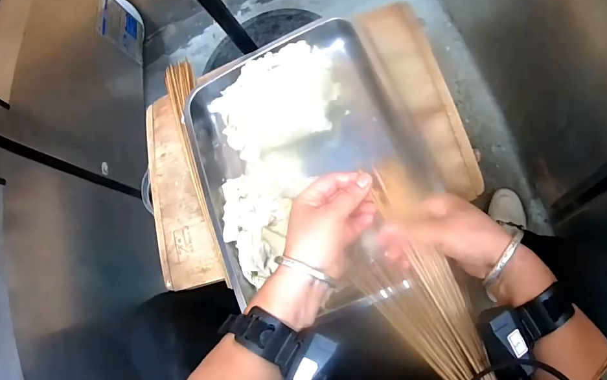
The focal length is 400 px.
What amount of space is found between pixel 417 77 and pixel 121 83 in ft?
2.31

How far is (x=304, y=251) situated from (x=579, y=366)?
0.27 m

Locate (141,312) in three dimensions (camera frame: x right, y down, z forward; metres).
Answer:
(-0.235, 0.167, 0.516)

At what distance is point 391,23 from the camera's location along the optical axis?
0.56 meters

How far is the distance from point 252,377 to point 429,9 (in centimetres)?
106.3

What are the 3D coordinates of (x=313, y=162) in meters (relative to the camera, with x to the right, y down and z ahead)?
(0.014, -0.038, 0.564)

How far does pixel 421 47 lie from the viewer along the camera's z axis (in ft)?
1.75

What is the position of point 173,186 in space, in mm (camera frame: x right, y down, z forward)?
(-211, -7, 622)

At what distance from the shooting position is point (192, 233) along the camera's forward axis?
1.930 ft

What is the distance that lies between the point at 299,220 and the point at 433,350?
7.18 inches

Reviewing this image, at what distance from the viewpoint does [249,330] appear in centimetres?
31.9

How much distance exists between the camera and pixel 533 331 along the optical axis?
0.29 m

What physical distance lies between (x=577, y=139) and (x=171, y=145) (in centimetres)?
61.0

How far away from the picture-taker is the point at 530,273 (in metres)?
0.30

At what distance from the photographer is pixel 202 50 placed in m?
1.16

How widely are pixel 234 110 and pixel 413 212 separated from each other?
288 millimetres

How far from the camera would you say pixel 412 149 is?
0.50 metres

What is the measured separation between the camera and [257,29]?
1056mm
